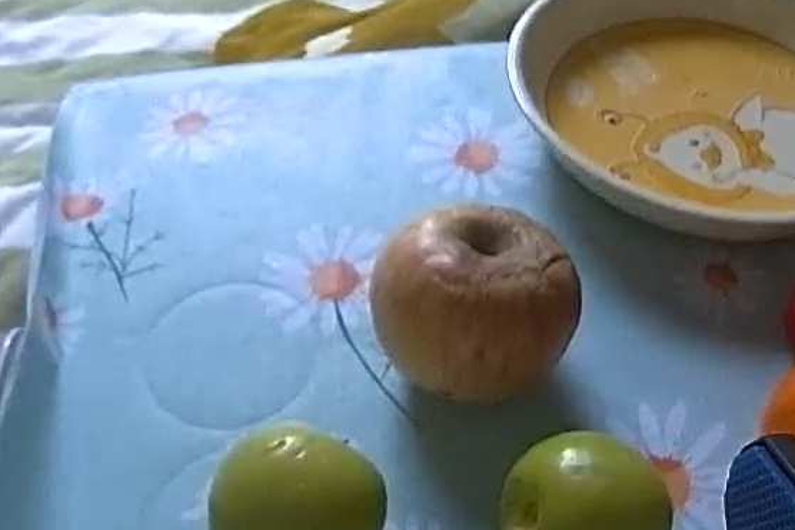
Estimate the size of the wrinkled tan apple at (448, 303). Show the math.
Physical size ≈ 7.2 cm
Edges: (369, 303), (582, 303)
Size in pixels = 582 - 369 = 213 px
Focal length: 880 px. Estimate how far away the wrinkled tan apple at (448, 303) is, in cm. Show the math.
Depth = focal length * physical size / size in pixels = 880 * 7.2 / 213 = 29.7 cm
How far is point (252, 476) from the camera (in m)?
0.247
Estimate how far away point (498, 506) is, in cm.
28.3
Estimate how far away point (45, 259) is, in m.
0.369
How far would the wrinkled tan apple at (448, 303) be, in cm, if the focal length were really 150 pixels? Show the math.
Depth = focal length * physical size / size in pixels = 150 * 7.2 / 213 = 5.1 cm
